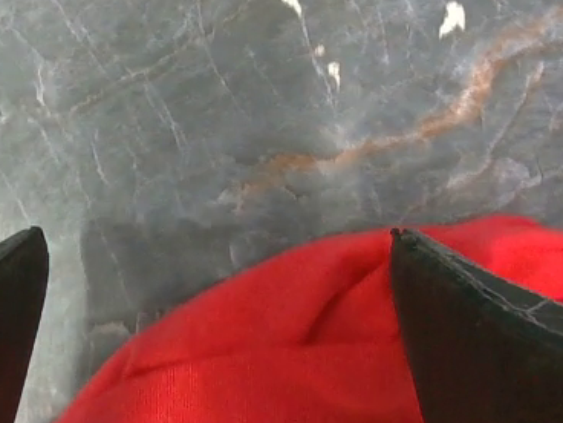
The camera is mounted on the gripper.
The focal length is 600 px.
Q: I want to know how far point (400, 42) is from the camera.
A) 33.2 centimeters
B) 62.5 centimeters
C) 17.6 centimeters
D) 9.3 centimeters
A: C
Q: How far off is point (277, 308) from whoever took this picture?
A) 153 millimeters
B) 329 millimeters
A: A
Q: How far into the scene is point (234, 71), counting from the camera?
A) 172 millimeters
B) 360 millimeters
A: A
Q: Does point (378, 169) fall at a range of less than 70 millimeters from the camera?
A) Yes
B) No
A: B
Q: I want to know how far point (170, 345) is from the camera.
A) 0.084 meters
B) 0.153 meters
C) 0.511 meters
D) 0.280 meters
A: B
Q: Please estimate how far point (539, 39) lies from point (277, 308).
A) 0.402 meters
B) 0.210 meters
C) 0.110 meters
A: C
